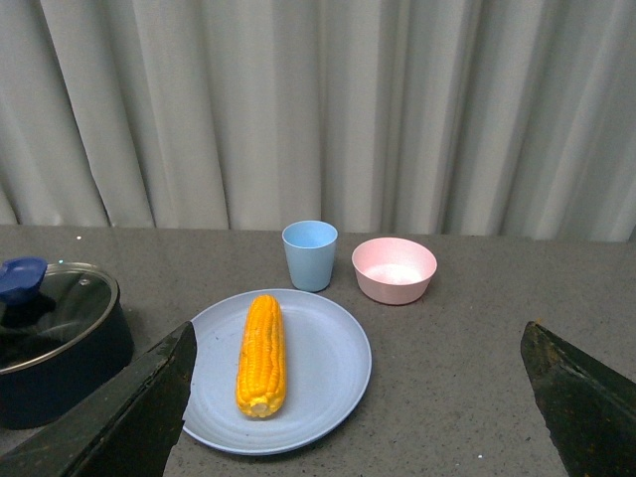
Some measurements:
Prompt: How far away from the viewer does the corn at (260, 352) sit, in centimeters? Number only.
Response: 40.6

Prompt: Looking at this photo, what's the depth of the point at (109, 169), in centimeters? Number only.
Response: 67.5

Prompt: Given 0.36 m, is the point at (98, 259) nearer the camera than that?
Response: No

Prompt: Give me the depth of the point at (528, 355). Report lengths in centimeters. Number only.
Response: 9.7

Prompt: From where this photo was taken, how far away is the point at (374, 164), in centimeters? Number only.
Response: 67.4

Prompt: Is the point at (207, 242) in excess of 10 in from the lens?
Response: Yes

